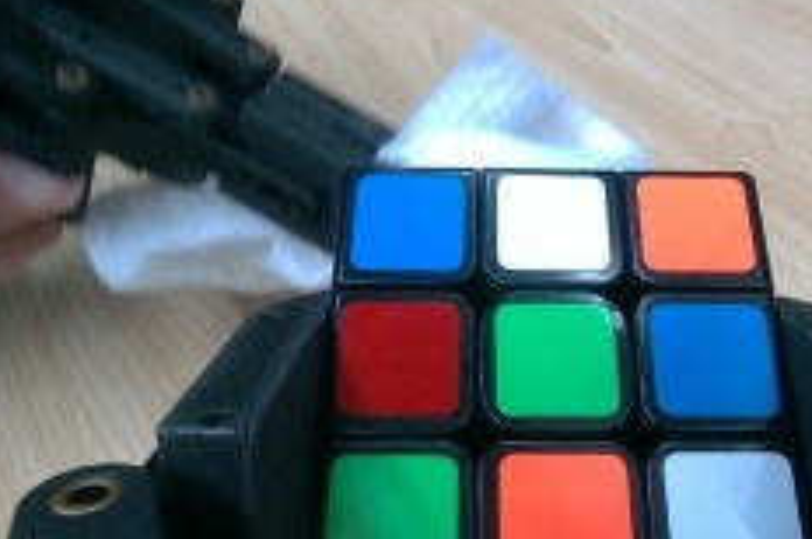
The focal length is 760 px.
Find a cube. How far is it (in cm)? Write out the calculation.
Pixel: (554, 390)
Edges: (334, 397), (789, 397)
Apparent span = 789 - 334 = 455 px
True span ≈ 4.8 cm
Depth = focal length × true span / apparent span = 760 × 4.8 / 455 = 8.0 cm
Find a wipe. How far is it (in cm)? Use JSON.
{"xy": [502, 117], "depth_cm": 15.0}
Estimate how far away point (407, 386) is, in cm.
8.1
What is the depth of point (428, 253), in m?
0.087
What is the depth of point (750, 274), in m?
0.086
